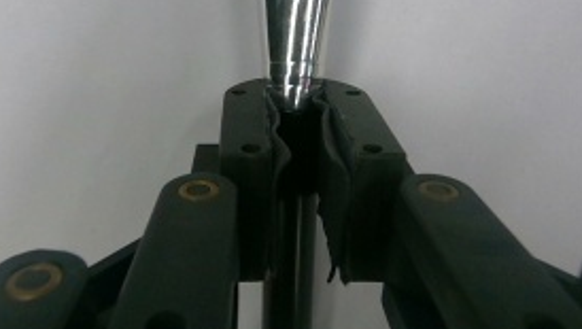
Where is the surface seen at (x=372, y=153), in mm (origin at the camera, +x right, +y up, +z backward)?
(13, 2, -78)

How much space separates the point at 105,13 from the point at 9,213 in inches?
2.33

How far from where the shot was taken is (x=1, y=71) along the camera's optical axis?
0.11m

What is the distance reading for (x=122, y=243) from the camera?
12.0 cm

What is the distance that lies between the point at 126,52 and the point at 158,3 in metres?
0.01

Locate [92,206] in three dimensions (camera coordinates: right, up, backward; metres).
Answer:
(-0.052, -0.011, -0.119)

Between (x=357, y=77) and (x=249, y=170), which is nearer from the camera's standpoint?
(x=249, y=170)

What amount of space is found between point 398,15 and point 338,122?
0.127ft

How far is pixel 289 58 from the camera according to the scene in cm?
9.1

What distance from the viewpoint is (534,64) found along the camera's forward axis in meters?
0.11

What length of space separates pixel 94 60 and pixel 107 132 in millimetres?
19

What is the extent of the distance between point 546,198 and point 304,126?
2.56 inches

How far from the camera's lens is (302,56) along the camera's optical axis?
92 millimetres

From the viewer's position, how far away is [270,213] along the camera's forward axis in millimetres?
81

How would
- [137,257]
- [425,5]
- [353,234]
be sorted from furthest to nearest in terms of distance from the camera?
1. [425,5]
2. [353,234]
3. [137,257]

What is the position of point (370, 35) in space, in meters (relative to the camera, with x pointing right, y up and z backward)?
(0.019, 0.031, -0.111)

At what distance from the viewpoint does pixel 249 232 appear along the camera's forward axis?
81 millimetres

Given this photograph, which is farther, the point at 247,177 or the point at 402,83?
the point at 402,83

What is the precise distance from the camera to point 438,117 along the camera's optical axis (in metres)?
0.11

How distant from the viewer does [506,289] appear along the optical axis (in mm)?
57

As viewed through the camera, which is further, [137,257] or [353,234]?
[353,234]

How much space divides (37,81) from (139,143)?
31 millimetres

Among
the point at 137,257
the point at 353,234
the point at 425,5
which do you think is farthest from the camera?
the point at 425,5
